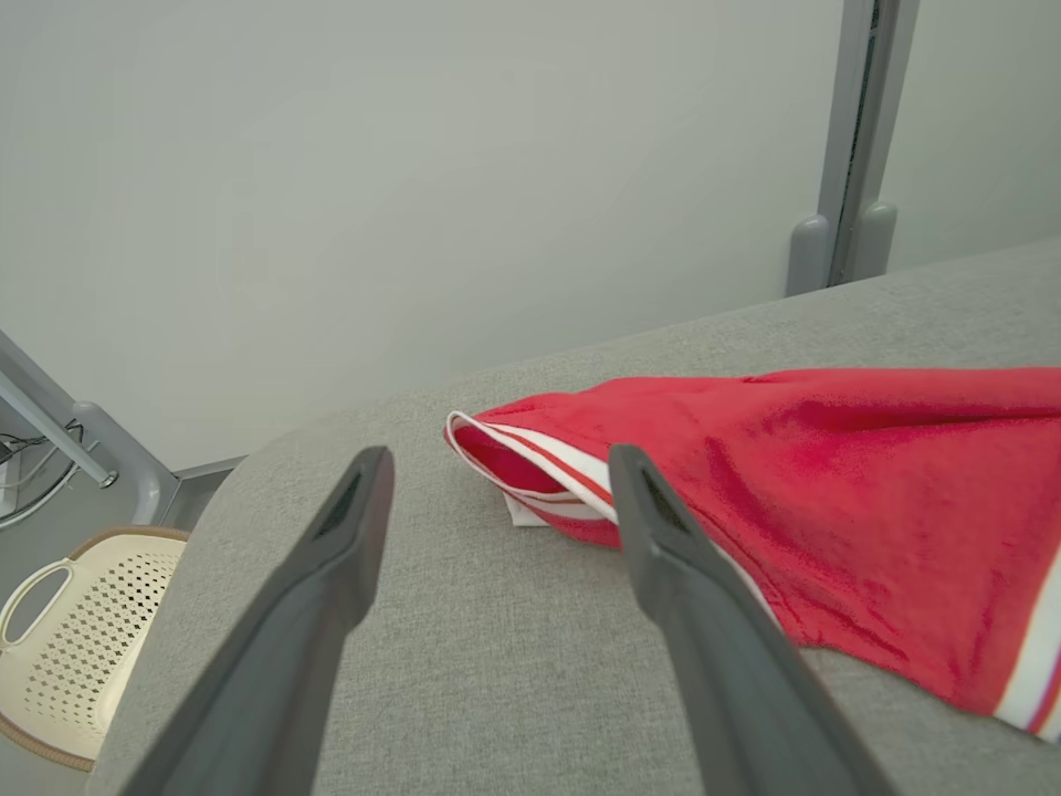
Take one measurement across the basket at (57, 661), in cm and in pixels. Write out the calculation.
True size ~ 23.9 cm
Edges: (22, 745), (113, 529)
Size in pixels = sqrt((113 - 22)**2 + (745 - 529)**2) = 234 px
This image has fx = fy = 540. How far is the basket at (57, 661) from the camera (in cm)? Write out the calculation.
Depth = focal length * true size / size in pixels = 540 * 23.9 / 234 = 55.2 cm
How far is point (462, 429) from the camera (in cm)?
21.5
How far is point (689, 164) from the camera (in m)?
0.541
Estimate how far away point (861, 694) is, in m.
0.170
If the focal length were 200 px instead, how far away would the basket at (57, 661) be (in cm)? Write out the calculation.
Depth = focal length * true size / size in pixels = 200 * 23.9 / 234 = 20.4 cm
